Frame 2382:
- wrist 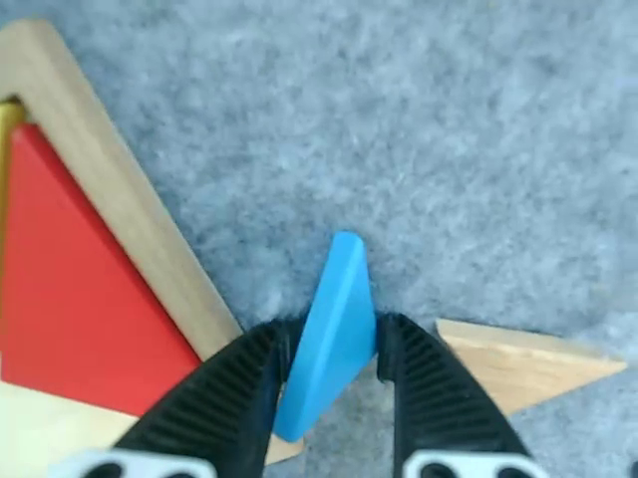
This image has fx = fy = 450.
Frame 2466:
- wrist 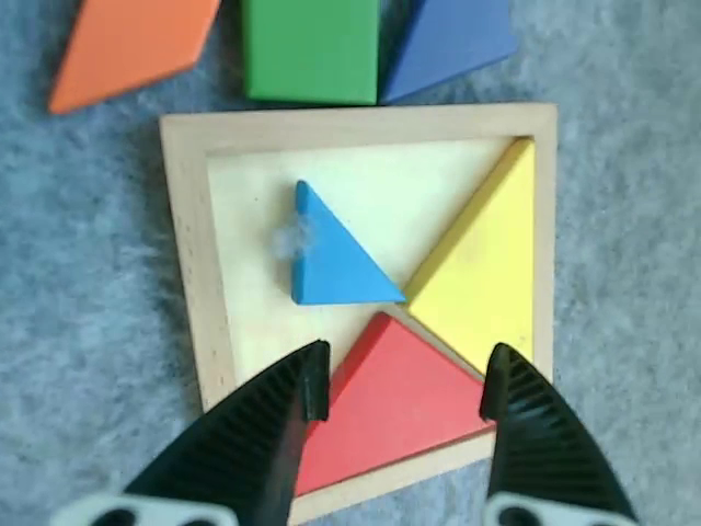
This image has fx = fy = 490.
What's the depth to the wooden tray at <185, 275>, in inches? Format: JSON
{"estimate_in": 4.8}
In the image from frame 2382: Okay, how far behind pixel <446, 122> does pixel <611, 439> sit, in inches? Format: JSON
{"estimate_in": 1.5}
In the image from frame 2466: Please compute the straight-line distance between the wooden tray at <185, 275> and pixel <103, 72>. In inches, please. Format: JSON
{"estimate_in": 1.9}
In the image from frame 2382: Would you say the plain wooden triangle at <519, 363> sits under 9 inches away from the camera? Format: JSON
{"estimate": true}
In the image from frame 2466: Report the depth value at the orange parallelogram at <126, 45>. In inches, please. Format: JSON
{"estimate_in": 4.2}
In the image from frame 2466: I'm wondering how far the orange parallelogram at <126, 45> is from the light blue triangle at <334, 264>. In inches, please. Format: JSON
{"estimate_in": 2.8}
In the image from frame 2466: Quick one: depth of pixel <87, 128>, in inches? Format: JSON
{"estimate_in": 4.5}
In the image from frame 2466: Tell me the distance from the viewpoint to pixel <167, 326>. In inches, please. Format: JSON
{"estimate_in": 5.0}
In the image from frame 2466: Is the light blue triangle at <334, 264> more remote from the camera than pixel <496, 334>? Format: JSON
{"estimate": false}
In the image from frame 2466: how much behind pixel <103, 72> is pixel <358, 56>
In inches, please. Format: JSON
{"estimate_in": 0.9}
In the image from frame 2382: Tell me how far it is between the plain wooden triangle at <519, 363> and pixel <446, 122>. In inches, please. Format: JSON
{"estimate_in": 2.4}
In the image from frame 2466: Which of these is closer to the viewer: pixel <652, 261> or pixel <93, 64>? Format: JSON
{"estimate": "pixel <93, 64>"}
